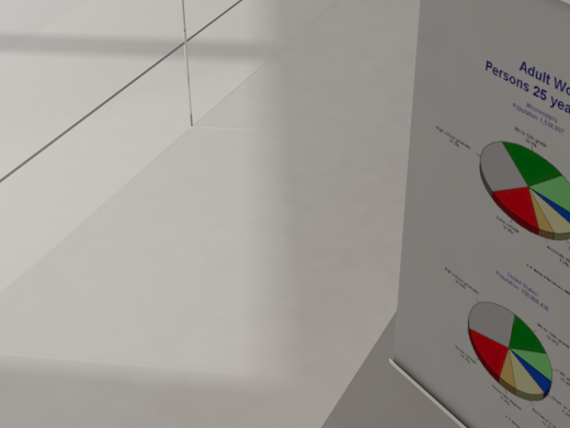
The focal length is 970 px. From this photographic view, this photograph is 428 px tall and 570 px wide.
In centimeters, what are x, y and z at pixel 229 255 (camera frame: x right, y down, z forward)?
(-25, 18, 429)

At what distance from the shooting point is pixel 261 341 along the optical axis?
3.86 meters

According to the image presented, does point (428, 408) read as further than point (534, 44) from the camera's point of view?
Yes

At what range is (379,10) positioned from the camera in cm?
629

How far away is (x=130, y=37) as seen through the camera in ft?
14.5

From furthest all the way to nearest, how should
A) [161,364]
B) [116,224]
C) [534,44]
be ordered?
[116,224], [161,364], [534,44]

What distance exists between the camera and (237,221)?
177 inches

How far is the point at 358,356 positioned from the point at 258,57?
7.79 feet

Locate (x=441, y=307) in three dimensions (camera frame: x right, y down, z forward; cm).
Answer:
(33, 20, 210)

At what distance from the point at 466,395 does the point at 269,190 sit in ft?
8.67

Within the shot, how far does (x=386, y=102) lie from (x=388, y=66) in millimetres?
420

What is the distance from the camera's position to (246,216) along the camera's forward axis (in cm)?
452

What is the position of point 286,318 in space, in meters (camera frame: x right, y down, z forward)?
(0.01, 0.42, 3.97)

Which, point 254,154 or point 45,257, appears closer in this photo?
point 45,257

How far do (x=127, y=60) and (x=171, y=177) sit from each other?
0.65 m

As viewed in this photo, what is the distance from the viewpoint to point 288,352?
382cm

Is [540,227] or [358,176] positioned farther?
[358,176]

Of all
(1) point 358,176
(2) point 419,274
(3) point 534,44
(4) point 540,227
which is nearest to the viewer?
(3) point 534,44

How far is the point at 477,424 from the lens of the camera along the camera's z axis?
2143 millimetres

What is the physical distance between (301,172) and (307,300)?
94 centimetres

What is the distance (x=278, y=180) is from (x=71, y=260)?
1.10m

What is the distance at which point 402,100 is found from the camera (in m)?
5.36

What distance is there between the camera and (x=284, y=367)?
3754 millimetres
